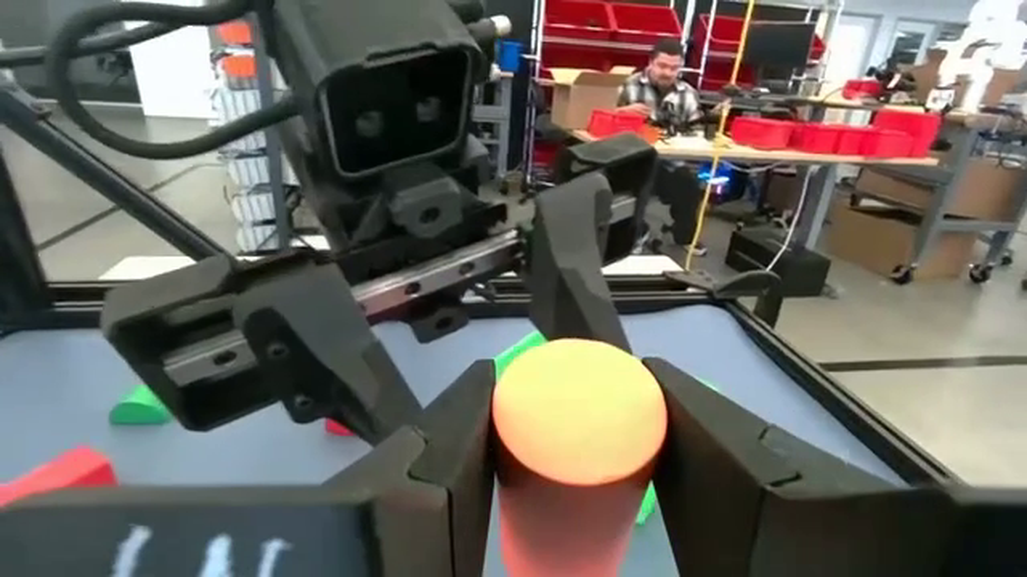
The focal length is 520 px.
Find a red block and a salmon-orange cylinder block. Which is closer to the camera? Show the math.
Red block: at (81, 470), depth ≈ 29.4 cm
Salmon-orange cylinder block: at (580, 407), depth ≈ 8.2 cm
Depths: 8.2 < 29.4
Closer: salmon-orange cylinder block
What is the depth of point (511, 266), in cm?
19.7
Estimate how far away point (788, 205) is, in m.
3.508
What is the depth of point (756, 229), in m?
3.172
